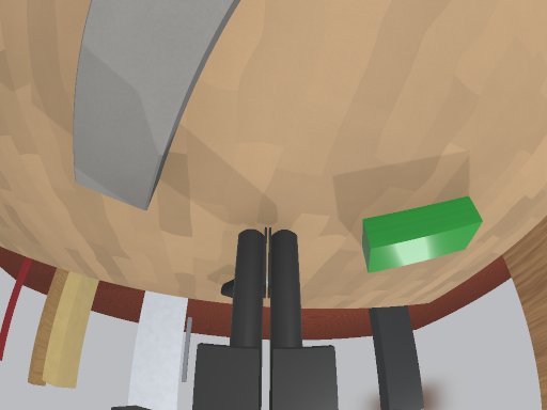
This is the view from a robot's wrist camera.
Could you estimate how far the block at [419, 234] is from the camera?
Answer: About 10.6cm.
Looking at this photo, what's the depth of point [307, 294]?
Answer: It's roughly 20.3cm from the lens.
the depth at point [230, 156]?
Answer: Its depth is about 9.2cm.
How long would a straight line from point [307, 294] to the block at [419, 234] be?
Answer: About 12.3cm.
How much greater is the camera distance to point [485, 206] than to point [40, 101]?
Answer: That's about 5.3cm.
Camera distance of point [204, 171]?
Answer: It's 9.7cm away.
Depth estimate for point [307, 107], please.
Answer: 7.6cm from the camera.
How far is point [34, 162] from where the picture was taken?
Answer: Somewhere near 8.6cm.
